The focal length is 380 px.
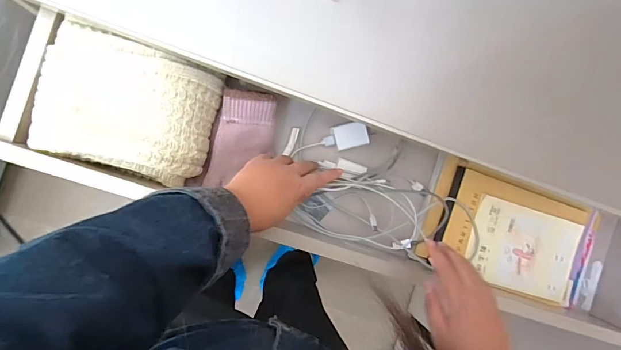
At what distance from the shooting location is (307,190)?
1.477 feet

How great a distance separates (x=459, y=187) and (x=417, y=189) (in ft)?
0.197

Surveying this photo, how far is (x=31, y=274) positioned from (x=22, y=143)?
0.267m

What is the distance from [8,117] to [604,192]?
3.193 feet

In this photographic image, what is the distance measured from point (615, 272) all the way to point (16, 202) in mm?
1370

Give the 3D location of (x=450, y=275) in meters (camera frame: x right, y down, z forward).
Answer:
(0.150, 0.107, 0.408)

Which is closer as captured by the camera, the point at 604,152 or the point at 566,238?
the point at 566,238

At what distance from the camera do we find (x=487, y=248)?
56.3cm

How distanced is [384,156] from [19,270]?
447mm

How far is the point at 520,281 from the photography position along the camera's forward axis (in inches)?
22.72

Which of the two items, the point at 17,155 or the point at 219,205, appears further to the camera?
the point at 17,155

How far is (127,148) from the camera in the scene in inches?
16.29

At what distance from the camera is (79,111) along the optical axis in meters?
0.413

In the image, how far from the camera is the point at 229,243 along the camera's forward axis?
1.069ft

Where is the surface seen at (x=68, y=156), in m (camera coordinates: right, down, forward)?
(-0.276, -0.021, 0.435)

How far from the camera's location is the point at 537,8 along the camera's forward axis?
2.278ft

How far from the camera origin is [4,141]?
0.413 m

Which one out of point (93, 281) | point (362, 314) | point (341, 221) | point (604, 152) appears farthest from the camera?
point (362, 314)

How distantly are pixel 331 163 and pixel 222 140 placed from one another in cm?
15.4

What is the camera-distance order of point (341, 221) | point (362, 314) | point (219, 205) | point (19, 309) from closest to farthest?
point (19, 309)
point (219, 205)
point (341, 221)
point (362, 314)

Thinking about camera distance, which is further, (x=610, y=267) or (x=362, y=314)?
(x=362, y=314)

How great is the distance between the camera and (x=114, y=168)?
0.468 meters

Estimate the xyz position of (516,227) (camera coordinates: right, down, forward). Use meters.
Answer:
(0.308, 0.079, 0.571)
